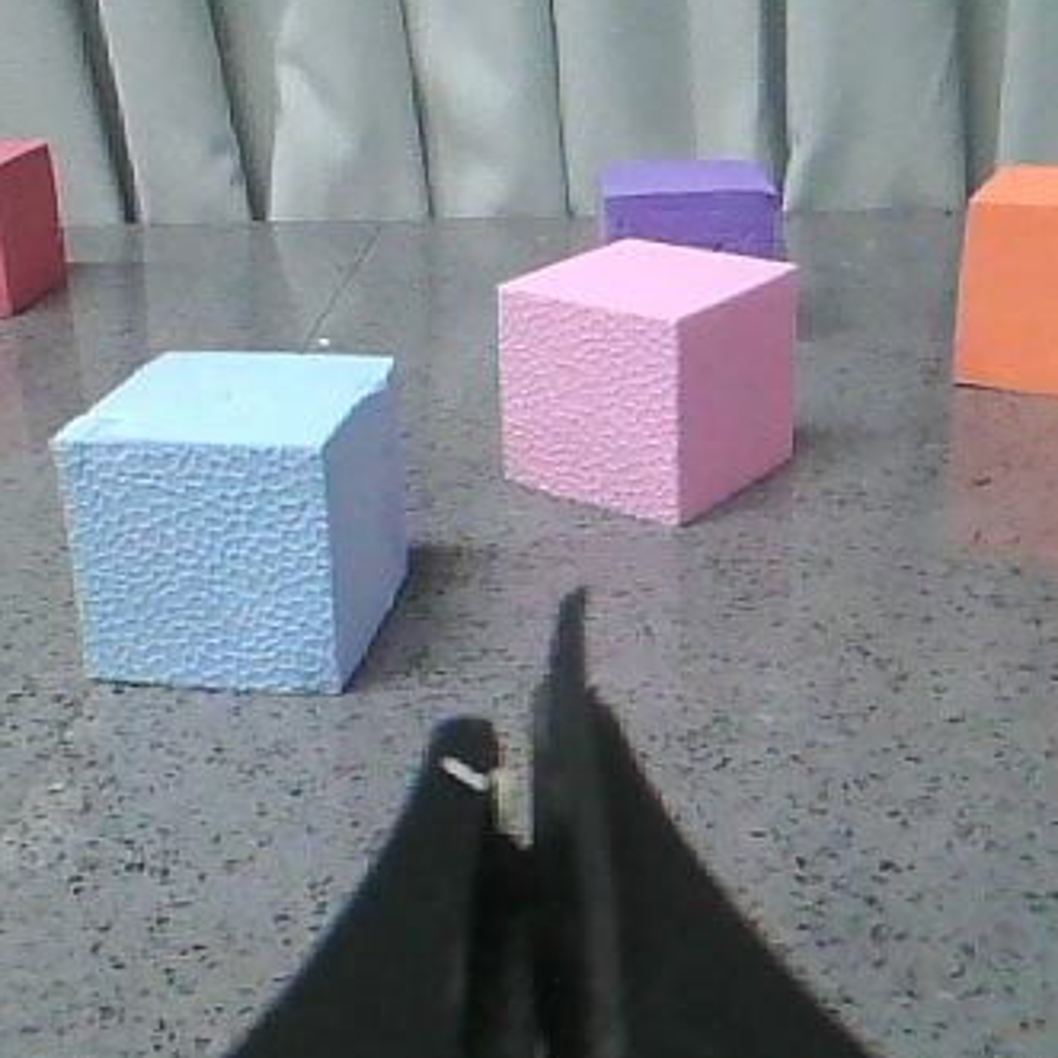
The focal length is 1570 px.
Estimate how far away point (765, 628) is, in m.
0.367
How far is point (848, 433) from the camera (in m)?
0.483
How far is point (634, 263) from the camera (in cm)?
45.2
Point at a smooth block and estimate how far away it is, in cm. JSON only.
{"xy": [647, 353], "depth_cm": 41.0}
